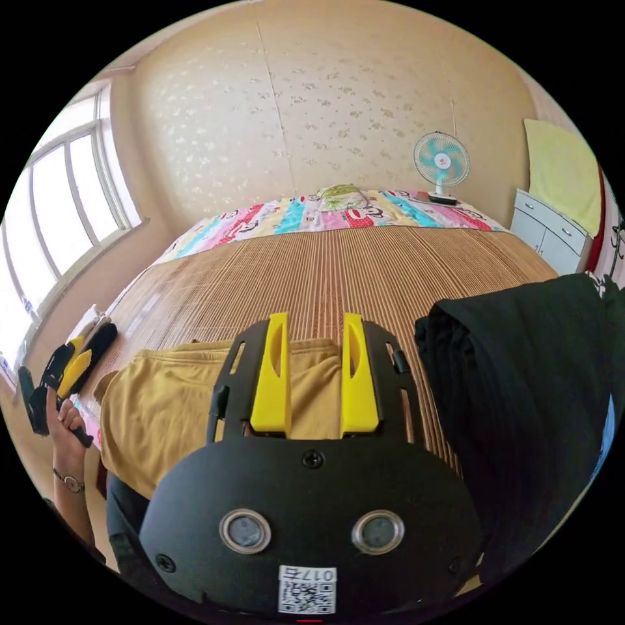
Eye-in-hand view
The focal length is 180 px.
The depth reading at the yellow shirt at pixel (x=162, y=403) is 28 centimeters.
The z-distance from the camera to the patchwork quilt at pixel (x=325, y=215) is 94 centimeters.
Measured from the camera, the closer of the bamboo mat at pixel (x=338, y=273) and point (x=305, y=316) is point (x=305, y=316).
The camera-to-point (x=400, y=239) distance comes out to 63 centimeters.
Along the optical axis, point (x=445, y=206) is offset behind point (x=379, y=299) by 51 centimeters.
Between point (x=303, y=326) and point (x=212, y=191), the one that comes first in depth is point (x=303, y=326).
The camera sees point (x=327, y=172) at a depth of 122 centimeters.
